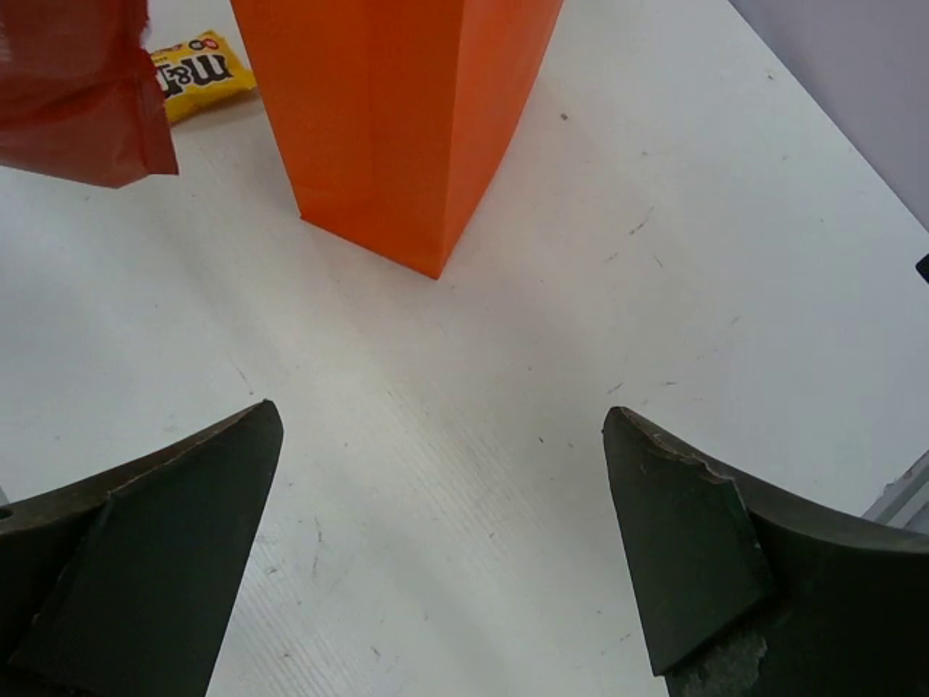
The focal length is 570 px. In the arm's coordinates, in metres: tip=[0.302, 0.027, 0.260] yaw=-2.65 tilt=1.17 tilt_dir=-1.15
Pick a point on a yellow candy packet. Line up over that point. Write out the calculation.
Yellow candy packet: at (201, 73)
Spot straight below the gripper: (396, 479)
Gap right in the image ≈ -0.155 m
Gap up in the image ≈ 0.284 m
Image right, in the arm's axes = (cos(yaw), sin(yaw)) = (cos(-2.65), sin(-2.65)) = (-0.882, -0.472)
Image up, in the arm's axes = (-sin(yaw), cos(yaw)) = (0.472, -0.882)
Move = gap right × image right + gap up × image up = -0.155 × (-0.882, -0.472) + 0.284 × (0.472, -0.882) = (0.271, -0.177) m
Target = tip + move = (0.302, 0.027) + (0.271, -0.177) = (0.573, -0.150) m
Length of the move = √(0.271² + (-0.177)²) = 0.324 m
Lined up before moving (within 0.02 m)? 0.324 ≥ 0.02, so no
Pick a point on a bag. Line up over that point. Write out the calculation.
Bag: at (395, 100)
Spot straight below the gripper: (396, 479)
Gap right in the image ≈ -0.015 m
Gap up in the image ≈ 0.156 m
Image right, in the arm's axes = (cos(yaw), sin(yaw)) = (cos(-2.65), sin(-2.65)) = (-0.882, -0.472)
Image up, in the arm's axes = (-sin(yaw), cos(yaw)) = (0.472, -0.882)
Move = gap right × image right + gap up × image up = -0.015 × (-0.882, -0.472) + 0.156 × (0.472, -0.882) = (0.087, -0.131) m
Target = tip + move = (0.302, 0.027) + (0.087, -0.131) = (0.389, -0.104) m
Length of the move = √(0.087² + (-0.131)²) = 0.157 m
Lined up before moving (within 0.02 m)? 0.157 ≥ 0.02, so no
